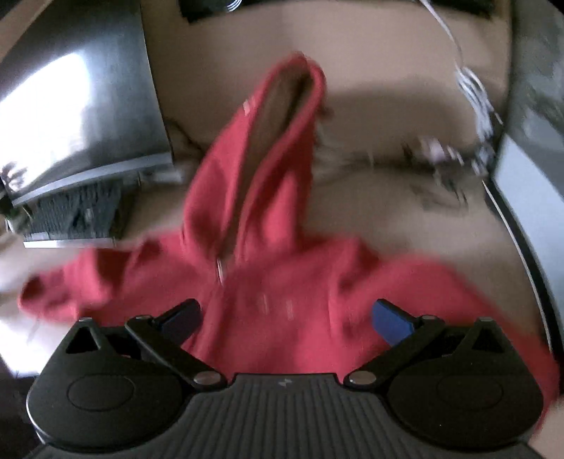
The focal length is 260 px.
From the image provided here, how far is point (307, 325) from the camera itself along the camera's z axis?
0.771 feet

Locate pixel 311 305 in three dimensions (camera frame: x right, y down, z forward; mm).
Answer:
(31, 63, 247)

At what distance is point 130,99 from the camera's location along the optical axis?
312 mm

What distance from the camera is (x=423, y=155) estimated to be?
0.371 metres

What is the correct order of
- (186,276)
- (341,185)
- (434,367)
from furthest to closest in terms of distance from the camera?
1. (341,185)
2. (186,276)
3. (434,367)

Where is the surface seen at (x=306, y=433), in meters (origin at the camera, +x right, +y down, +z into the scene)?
(0.005, 0.037, 0.040)

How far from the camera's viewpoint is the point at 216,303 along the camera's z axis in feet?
0.878

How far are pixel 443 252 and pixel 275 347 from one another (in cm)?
21.5

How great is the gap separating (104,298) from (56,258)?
0.236m

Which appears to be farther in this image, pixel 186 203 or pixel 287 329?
pixel 186 203

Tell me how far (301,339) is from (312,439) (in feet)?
0.644

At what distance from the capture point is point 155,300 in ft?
0.934

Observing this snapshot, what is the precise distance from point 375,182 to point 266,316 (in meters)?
0.258

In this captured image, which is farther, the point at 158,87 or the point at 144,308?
the point at 158,87

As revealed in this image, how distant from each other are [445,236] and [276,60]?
0.355m

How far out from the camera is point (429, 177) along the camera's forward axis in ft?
1.188

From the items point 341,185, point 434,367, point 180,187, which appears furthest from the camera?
point 180,187

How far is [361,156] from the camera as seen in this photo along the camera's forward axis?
41.9 centimetres

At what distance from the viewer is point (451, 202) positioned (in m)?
0.320

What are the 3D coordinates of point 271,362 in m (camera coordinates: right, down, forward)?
(-0.007, 0.109, 0.217)

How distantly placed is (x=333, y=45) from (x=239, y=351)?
422mm

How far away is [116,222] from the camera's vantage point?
1.404 ft

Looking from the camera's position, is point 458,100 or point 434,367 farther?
point 458,100
